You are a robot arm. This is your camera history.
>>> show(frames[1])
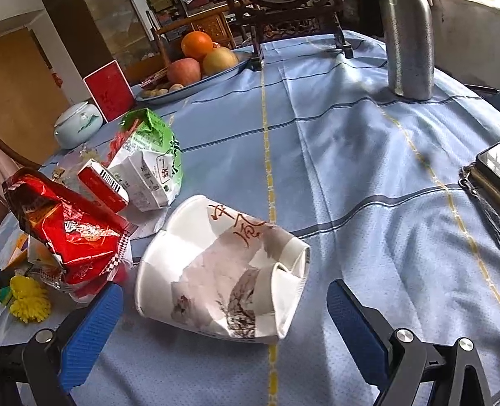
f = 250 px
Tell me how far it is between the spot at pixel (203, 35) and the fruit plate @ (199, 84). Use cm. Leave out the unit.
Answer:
13.6
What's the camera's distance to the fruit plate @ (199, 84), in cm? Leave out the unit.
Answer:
46.7
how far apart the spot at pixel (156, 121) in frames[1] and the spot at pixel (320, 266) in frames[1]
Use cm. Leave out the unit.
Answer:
18.8
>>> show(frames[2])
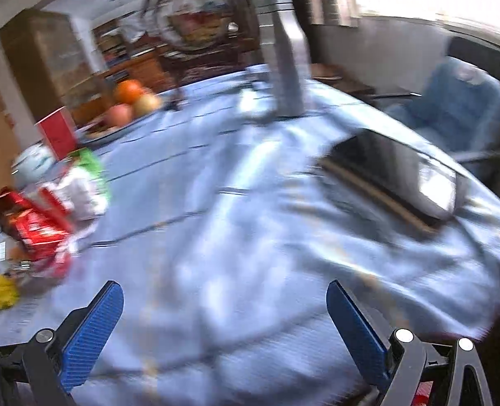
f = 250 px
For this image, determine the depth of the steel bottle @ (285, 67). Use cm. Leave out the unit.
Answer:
36.4
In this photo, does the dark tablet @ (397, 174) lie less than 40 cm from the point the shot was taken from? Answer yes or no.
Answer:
Yes
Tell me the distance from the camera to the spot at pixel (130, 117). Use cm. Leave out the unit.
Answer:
58.7
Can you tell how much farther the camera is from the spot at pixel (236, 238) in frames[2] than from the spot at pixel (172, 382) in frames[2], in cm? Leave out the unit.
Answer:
10.0
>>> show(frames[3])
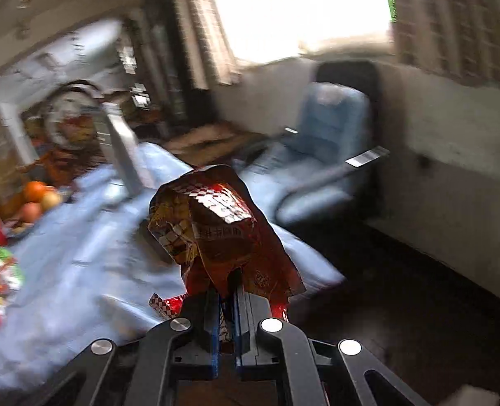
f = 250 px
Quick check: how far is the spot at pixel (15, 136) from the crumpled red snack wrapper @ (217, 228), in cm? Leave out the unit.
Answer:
540.5
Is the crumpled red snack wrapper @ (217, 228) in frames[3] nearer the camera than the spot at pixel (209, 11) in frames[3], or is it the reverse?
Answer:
crumpled red snack wrapper @ (217, 228) in frames[3]
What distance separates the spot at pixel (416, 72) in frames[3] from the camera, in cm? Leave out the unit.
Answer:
60.8
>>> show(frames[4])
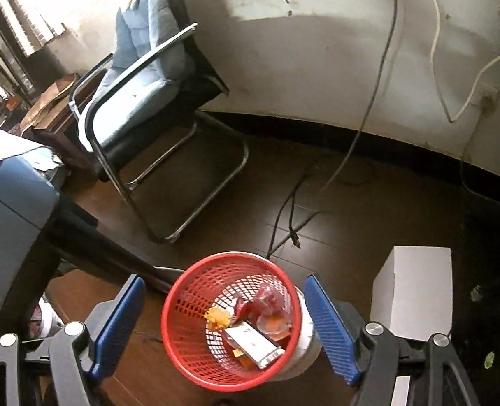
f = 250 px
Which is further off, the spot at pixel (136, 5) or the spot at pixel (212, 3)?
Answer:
spot at pixel (212, 3)
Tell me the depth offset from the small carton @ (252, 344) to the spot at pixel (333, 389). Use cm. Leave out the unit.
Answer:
18.8
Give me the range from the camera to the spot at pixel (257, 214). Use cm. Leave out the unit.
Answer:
93.1
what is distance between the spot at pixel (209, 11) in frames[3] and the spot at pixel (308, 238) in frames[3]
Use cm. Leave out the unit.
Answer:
137.7
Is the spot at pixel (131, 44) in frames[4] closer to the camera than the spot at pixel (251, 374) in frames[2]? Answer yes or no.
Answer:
No
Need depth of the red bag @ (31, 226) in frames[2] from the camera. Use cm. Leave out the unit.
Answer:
19.3
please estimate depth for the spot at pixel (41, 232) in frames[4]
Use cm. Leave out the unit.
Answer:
20.3
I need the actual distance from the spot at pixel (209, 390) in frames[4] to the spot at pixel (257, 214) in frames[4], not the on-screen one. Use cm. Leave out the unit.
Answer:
63.6
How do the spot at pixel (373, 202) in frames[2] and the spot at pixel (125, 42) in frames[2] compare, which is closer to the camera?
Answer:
spot at pixel (373, 202) in frames[2]
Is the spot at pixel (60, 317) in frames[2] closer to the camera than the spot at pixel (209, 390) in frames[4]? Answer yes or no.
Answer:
Yes
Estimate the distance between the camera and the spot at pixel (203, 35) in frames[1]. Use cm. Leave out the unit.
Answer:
47.3
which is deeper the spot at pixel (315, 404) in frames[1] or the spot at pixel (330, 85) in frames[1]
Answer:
spot at pixel (330, 85) in frames[1]
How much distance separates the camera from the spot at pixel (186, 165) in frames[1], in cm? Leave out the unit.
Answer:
28.4
